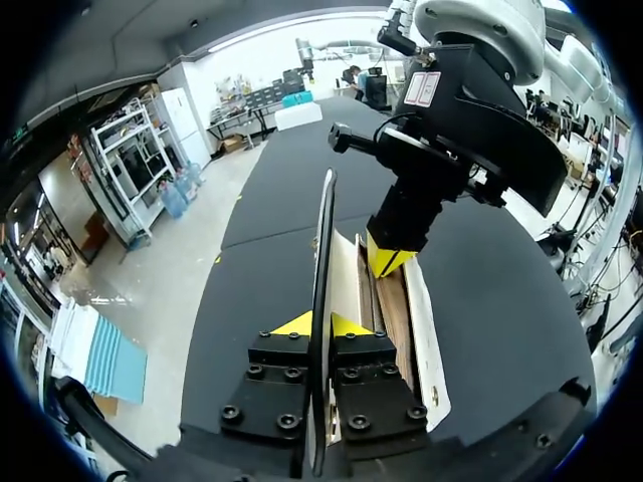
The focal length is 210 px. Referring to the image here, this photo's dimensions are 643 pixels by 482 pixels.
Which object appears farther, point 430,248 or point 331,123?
point 331,123

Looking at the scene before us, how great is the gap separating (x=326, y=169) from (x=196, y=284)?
1504mm

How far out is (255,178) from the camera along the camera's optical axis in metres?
0.754

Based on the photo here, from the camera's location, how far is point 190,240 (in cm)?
207.3

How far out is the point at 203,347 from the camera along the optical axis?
296 mm

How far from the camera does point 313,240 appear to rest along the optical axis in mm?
435

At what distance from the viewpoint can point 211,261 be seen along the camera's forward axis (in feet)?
5.639

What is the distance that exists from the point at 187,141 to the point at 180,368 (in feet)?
13.957

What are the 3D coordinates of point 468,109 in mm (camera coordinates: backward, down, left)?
(-70, -62, -71)

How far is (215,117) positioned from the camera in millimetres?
4113

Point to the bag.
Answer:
(323, 230)

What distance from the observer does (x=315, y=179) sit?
629 mm

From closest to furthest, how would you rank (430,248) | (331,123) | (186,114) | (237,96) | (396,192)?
(396,192) < (430,248) < (331,123) < (186,114) < (237,96)

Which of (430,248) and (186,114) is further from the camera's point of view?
(186,114)

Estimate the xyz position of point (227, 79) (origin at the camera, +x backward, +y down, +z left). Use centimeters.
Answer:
(-366.4, -382.4, 224.7)

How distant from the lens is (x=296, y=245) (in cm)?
43.5

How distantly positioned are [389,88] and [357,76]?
87.5cm

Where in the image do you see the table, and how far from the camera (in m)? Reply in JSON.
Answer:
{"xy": [272, 200], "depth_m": 0.597}

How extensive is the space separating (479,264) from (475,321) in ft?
0.369

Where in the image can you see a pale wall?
(428, 331)
